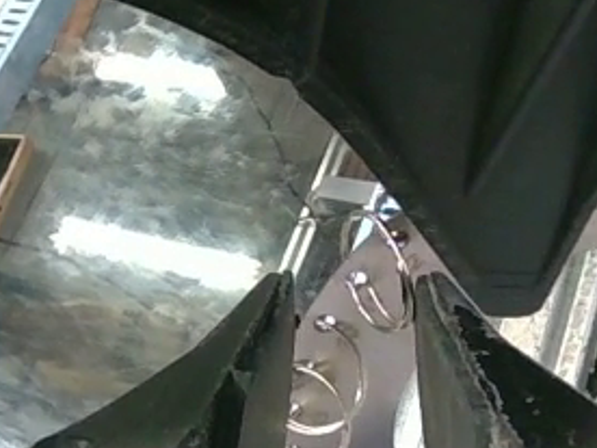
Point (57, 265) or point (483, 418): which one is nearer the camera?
Point (483, 418) is nearer.
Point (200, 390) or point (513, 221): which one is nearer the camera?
Point (200, 390) is nearer.
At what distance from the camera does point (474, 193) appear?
Depth: 14.2 cm.
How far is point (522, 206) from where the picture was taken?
Its depth is about 14.6 cm.
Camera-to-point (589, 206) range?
About 14.4 cm.
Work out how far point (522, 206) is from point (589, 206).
Around 1.2 cm, point to point.
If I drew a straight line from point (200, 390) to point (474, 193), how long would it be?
6.7 cm
